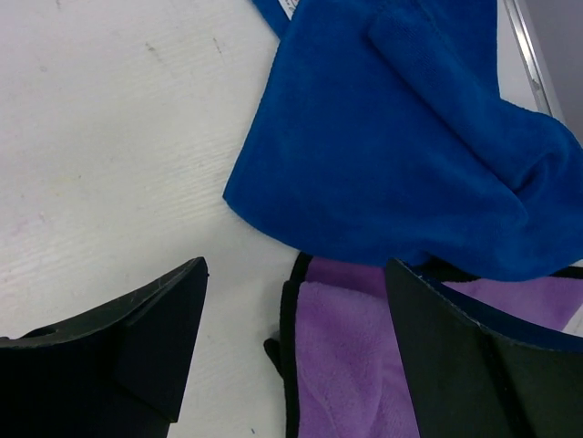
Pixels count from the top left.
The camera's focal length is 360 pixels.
Between saying the blue cloth near <385, 151> is on the photo's right and saying it is on the photo's left, which is the mistake, the first or the second?

the second

After a quarter turn to the right, which edge would the blue cloth near <385, 151> be closer to, the bottom or top?

bottom

